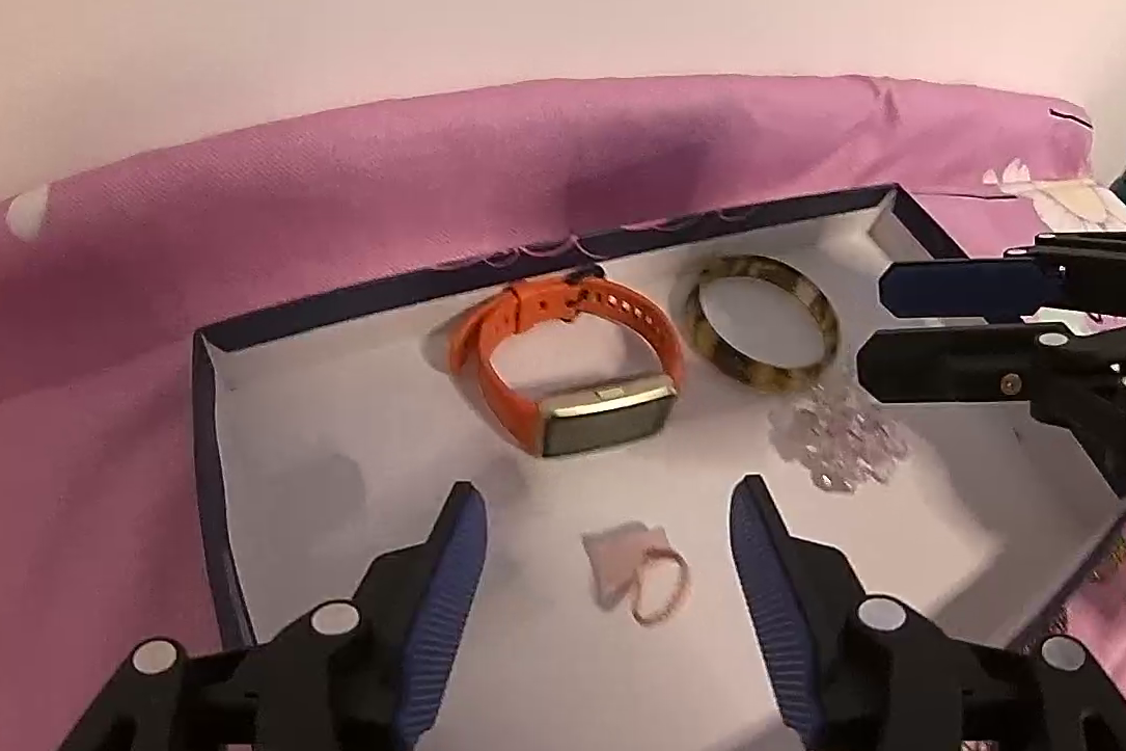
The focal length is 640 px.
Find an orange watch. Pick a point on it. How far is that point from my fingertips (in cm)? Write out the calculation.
Where the fingertips would meet: pixel (604, 499), depth ~ 13.1 cm
Orange watch: pixel (626, 409), depth ~ 18.4 cm
Forward = object depth - fingertip depth = 18.4 - 13.1 = 5.3 cm
Right of the fingertips ~ 0.6 cm
Down from the fingertips ~ -1.3 cm
Distance = sqrt(forward**2 + right**2 + down**2) = sqrt(5.3**2 + 0.6**2 + (-1.3)**2) = 5.5 cm
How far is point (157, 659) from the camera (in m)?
0.061
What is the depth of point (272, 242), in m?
0.228
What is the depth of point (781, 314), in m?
0.249
